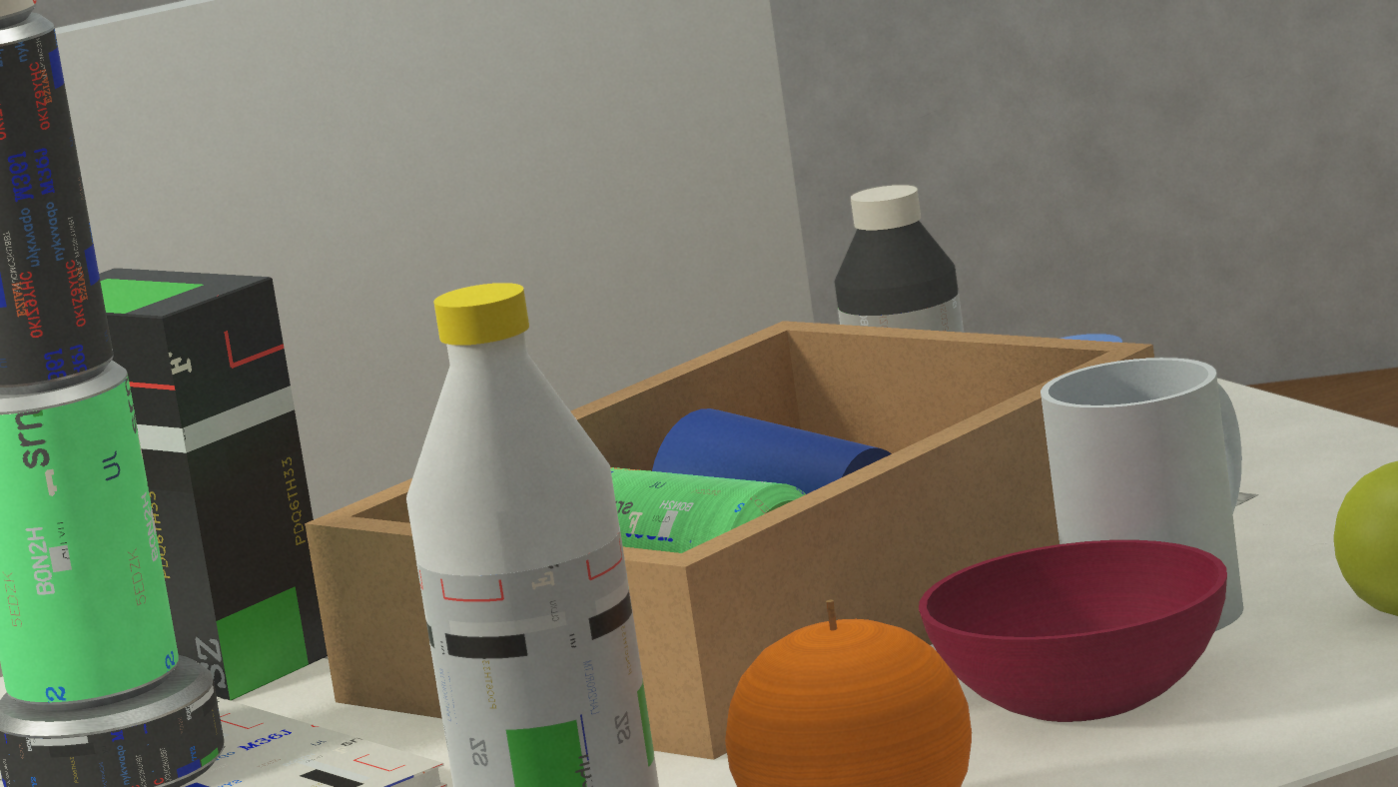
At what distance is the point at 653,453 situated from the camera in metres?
1.857

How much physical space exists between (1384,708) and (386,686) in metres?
0.400

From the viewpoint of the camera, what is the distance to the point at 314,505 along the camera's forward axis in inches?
90.17

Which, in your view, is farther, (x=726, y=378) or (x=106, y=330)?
(x=726, y=378)

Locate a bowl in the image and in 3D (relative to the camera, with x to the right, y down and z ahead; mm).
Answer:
[1074, 605], at (143, 81, 1658)

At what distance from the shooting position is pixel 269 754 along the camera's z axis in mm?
1661

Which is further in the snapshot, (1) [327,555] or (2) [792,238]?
(2) [792,238]

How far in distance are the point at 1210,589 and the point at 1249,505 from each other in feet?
0.813

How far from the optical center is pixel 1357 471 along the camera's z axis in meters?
1.851

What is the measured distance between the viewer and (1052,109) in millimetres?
4237

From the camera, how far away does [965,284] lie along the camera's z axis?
4288 mm

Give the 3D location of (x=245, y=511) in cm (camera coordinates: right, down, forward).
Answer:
(-18.3, 4.8, 176.2)

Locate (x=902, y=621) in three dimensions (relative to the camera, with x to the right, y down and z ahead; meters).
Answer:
(0.079, 0.088, 1.690)

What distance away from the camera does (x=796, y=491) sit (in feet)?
5.632

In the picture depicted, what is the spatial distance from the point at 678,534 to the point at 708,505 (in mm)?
16

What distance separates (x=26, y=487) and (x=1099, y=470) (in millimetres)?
403

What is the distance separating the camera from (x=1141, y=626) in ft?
5.106

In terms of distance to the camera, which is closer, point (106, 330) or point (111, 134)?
point (106, 330)
